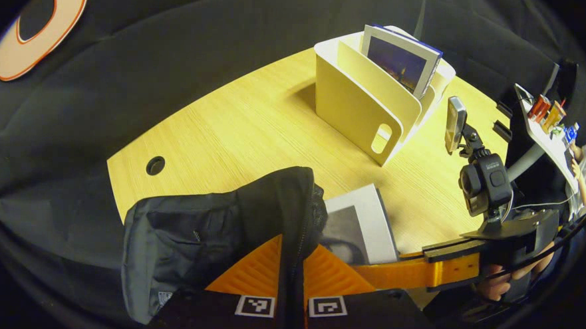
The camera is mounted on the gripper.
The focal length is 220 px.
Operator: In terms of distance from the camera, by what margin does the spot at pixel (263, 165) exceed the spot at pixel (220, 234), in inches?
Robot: 5.1 inches
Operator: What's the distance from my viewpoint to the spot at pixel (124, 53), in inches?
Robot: 10.8 inches
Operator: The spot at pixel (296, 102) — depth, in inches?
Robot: 20.9 inches
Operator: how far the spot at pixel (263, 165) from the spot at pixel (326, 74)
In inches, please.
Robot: 9.5 inches
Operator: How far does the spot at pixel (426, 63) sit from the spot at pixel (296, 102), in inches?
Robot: 13.3 inches
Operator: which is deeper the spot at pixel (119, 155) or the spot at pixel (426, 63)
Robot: The spot at pixel (119, 155)
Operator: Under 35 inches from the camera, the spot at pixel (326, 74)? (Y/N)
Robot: Y
